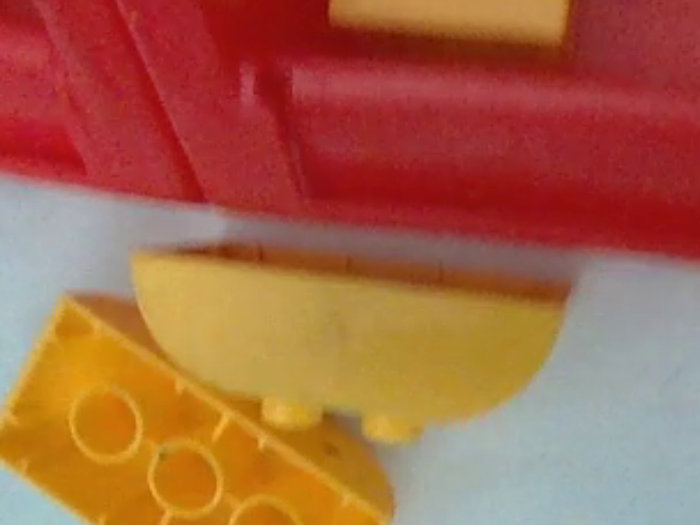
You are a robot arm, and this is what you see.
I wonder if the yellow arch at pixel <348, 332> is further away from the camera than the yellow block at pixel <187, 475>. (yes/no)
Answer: no
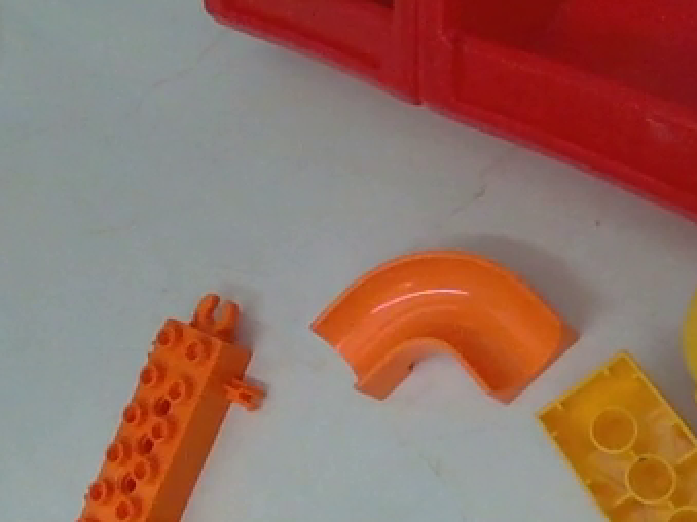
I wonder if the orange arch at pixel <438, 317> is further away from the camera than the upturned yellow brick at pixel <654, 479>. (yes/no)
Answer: yes
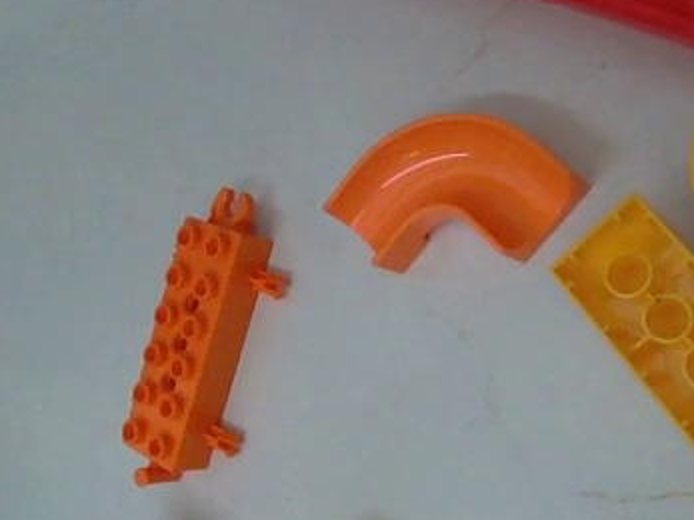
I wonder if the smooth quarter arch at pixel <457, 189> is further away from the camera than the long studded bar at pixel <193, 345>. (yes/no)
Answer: no
